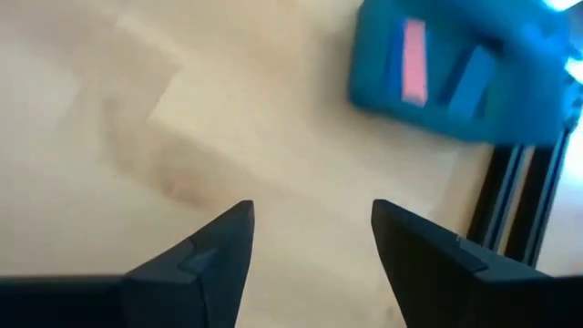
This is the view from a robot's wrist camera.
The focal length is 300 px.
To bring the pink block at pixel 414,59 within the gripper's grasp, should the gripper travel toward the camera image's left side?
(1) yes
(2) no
(2)
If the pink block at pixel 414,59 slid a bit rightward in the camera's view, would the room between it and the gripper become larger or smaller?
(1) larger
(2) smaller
(1)
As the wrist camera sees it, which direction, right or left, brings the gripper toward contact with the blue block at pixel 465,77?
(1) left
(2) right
(2)
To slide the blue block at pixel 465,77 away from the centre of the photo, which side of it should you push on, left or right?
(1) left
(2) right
(1)
